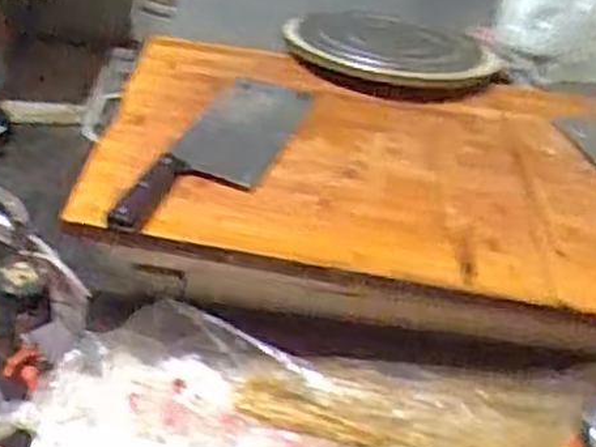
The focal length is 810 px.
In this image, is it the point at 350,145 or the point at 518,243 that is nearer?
the point at 518,243

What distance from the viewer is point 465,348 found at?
32.31 inches

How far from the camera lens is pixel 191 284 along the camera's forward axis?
2.699 ft

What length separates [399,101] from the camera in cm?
95.1

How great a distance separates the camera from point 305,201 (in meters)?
0.776

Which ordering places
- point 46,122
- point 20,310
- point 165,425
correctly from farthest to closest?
point 46,122 > point 20,310 > point 165,425

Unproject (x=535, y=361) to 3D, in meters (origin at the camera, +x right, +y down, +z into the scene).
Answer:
(0.221, 0.130, 0.818)

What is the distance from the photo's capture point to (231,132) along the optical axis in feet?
2.818

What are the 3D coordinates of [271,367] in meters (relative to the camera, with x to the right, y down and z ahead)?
(-0.026, 0.133, 0.759)

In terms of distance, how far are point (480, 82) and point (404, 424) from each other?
0.458 metres

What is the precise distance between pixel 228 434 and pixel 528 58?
629 millimetres

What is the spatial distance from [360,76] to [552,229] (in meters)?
0.284

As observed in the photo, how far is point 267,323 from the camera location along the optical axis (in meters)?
0.837

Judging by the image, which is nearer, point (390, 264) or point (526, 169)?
point (390, 264)

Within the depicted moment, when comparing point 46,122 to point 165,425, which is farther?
point 46,122

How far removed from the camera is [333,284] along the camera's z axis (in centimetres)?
74.5

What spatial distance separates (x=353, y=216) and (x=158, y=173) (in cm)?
18.9

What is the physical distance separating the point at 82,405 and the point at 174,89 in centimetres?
36.9

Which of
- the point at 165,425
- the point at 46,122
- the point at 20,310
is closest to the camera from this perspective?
the point at 165,425

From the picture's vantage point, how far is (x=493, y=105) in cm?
95.6

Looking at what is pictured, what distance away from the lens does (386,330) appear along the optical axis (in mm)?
818

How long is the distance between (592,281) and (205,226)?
33.1cm

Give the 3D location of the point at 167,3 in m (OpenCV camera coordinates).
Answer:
(-0.338, -0.577, 2.087)
